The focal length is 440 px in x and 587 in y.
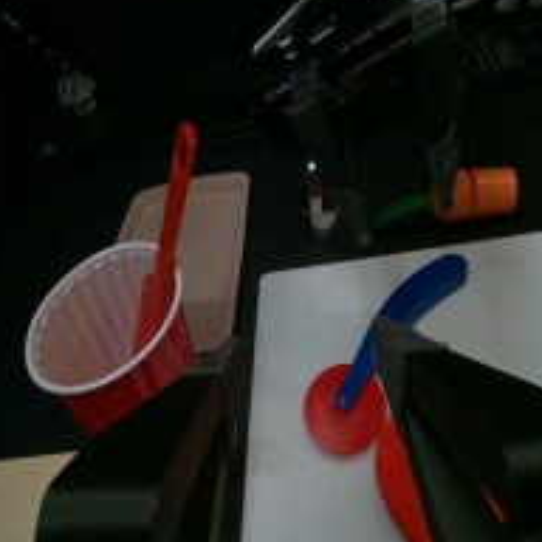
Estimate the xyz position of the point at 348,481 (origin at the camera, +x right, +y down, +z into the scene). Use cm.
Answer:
(5.3, 10.8, 29.7)

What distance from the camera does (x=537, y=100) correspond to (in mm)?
534

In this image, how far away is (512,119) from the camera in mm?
517

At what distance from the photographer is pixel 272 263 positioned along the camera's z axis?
0.444 metres

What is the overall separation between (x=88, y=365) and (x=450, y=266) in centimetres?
29.5

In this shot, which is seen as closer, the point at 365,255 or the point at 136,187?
the point at 365,255

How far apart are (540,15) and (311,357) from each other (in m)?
0.606

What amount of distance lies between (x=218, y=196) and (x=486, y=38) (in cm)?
45.8

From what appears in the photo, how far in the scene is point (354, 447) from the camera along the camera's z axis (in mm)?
301

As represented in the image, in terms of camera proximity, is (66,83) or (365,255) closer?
(365,255)

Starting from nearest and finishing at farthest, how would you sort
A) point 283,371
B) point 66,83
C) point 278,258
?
point 283,371 < point 278,258 < point 66,83

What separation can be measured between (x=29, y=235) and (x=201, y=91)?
0.952 ft

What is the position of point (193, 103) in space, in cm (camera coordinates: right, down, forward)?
(-11.5, -18.9, 67.3)

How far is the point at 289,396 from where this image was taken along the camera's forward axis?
345mm

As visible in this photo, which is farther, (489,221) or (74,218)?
(74,218)

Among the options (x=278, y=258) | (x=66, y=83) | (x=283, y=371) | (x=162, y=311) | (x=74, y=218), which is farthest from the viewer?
(x=66, y=83)

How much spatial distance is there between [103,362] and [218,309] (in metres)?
0.117

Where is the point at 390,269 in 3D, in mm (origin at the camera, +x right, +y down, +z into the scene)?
(111, -1, 405)

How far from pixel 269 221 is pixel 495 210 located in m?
0.229

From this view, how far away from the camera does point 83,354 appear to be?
12.41 inches

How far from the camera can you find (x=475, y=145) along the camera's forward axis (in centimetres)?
50.0

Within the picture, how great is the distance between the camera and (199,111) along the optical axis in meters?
0.656

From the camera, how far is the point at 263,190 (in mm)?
520
